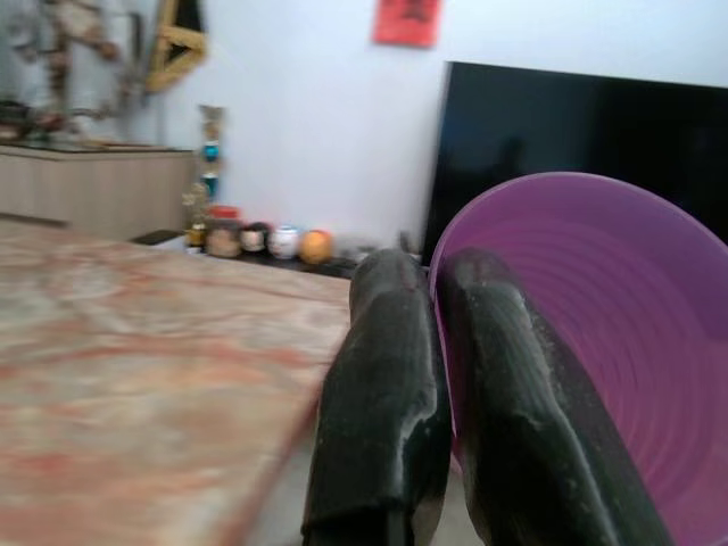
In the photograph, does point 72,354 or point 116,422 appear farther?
point 72,354

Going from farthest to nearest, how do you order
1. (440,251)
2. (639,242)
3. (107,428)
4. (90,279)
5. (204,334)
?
(90,279) > (204,334) > (107,428) > (639,242) > (440,251)

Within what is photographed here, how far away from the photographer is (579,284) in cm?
13.0

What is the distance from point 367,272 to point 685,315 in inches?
3.35

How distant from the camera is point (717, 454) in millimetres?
98

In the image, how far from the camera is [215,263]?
3.112 ft

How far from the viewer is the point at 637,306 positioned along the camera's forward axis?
0.408ft

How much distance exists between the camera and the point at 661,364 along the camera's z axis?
0.391 ft

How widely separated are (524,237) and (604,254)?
0.073 ft

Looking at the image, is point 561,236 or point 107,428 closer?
point 561,236

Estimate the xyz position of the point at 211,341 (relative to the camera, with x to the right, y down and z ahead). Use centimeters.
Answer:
(-19.8, 9.3, 59.5)

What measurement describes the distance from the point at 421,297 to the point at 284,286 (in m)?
0.82

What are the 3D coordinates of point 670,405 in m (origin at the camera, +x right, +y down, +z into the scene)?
(0.076, 0.034, 0.113)

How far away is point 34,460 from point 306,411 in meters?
0.23

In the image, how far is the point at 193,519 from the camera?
32.8cm

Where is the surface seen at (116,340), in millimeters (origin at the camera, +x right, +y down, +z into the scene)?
(-305, 87, 564)

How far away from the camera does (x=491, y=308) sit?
6.8 cm

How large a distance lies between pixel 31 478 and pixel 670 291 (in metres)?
0.42

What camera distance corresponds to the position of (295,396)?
1.634 ft

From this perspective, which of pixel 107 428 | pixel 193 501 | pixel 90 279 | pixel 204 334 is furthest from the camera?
pixel 90 279

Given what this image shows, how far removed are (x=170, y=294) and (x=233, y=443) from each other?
17.25 inches

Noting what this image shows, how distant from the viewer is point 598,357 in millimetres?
130
